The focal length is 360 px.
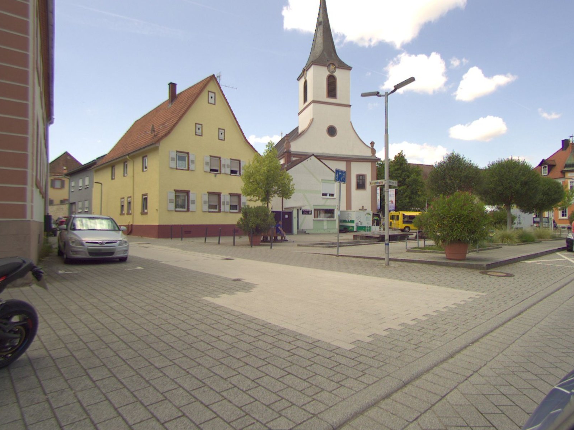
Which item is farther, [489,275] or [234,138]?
[234,138]

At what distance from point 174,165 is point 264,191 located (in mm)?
8675

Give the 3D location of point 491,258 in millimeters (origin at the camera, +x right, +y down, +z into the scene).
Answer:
(6210, 1272, 10982)

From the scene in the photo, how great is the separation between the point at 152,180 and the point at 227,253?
47.3 ft

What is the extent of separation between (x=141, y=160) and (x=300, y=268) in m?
22.0

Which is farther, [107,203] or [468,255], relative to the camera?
[107,203]

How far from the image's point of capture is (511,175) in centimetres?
1930

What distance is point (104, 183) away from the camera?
34.6 metres

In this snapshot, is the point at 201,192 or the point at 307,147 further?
the point at 307,147

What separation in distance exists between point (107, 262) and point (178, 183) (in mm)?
16168

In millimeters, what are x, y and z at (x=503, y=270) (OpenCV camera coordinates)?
(5830, 1435, 9746)

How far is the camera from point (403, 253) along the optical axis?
13144 millimetres

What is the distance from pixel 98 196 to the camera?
118 feet

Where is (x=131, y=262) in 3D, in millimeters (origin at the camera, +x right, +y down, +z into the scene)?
(-4922, 1424, 11135)

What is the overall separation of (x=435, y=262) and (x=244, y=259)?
6.19 meters

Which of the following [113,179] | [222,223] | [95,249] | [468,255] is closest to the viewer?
[95,249]

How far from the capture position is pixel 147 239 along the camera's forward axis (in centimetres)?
2408

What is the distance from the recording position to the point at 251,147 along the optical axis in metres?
31.1

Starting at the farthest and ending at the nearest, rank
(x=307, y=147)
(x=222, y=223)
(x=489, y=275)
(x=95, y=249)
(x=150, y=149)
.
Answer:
(x=307, y=147)
(x=222, y=223)
(x=150, y=149)
(x=95, y=249)
(x=489, y=275)

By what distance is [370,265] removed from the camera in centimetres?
1077

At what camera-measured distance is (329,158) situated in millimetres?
57487

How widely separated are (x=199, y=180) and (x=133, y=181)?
592 centimetres

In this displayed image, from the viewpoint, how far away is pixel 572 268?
33.7ft
